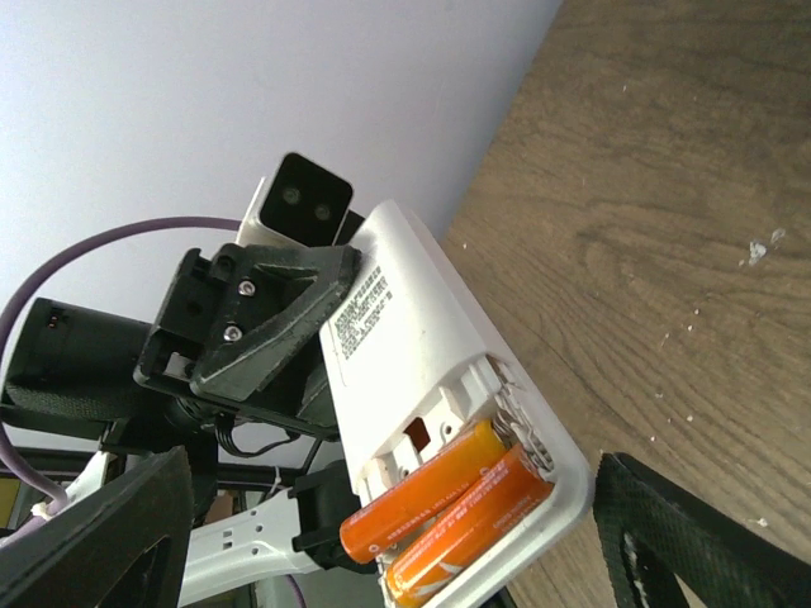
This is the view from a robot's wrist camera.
The distance from the fingertips to the orange-red cylindrical battery @ 395,513 is 1.4 centimetres.
